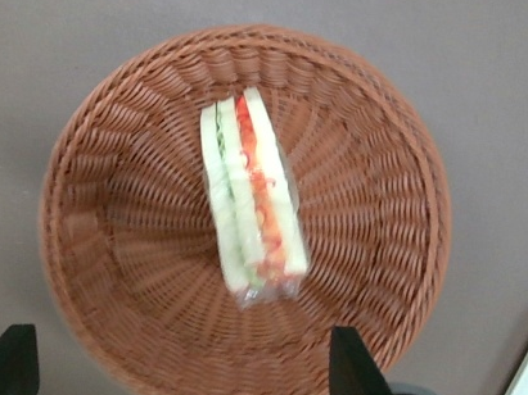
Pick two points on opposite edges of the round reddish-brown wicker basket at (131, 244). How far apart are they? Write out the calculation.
Actual span ≈ 28.9 cm
Edge pixels: (71, 327), (420, 118)
Span in pixels = √((420 - 71)² + (327 - 118)²) = 407 px
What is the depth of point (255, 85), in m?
0.379
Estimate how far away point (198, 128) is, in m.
0.381
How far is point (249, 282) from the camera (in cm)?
27.6
